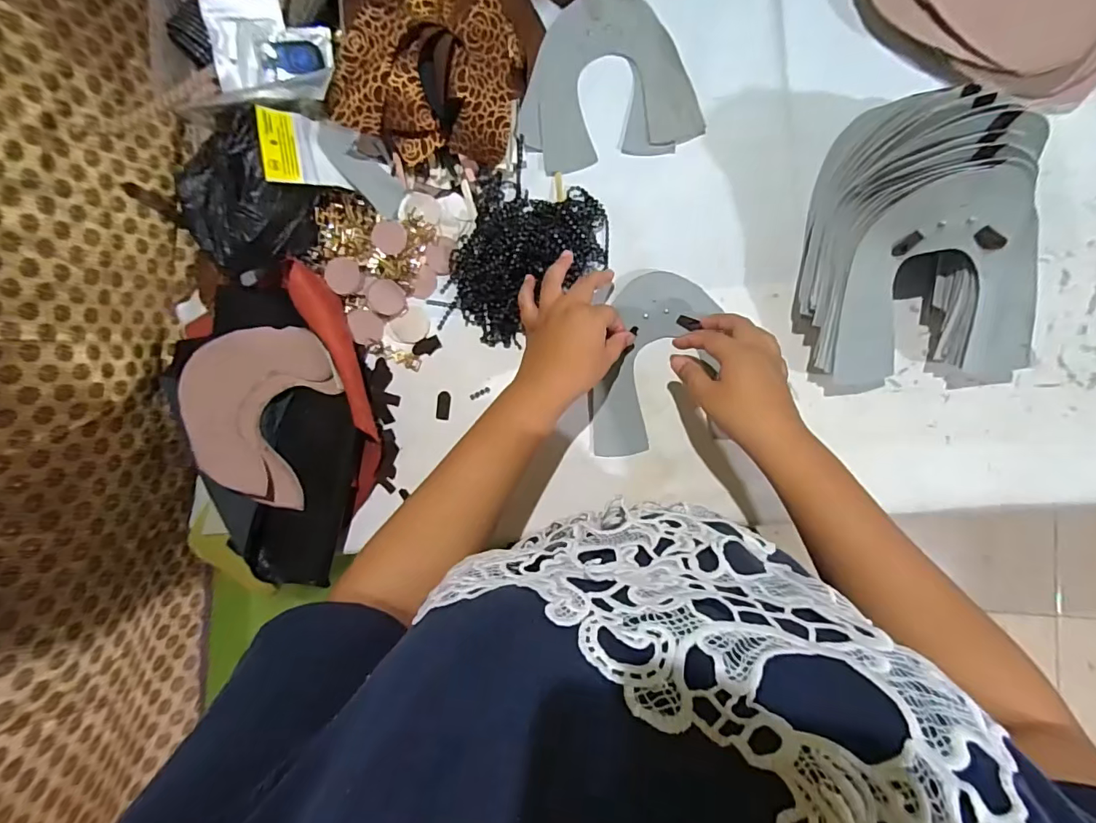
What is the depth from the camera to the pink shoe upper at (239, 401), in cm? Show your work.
Opposite edges: (267, 326), (267, 505)
Actual size parallel to the image plane ≈ 17.6 cm
Size in pixels = 505 - 326 = 179 px
Focal length ≈ 500 px
Distance = focal length * actual size / size in pixels = 500 * 17.6 / 179 = 49.2 cm
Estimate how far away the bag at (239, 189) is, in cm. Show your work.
Opposite edges: (218, 123), (311, 247)
Actual size parallel to the image plane ≈ 14.9 cm
Size in pixels = sqrt((311 - 218)^2 + (247 - 123)^2) = 155 px
Distance = focal length * actual size / size in pixels = 500 * 14.9 / 155 = 48.1 cm
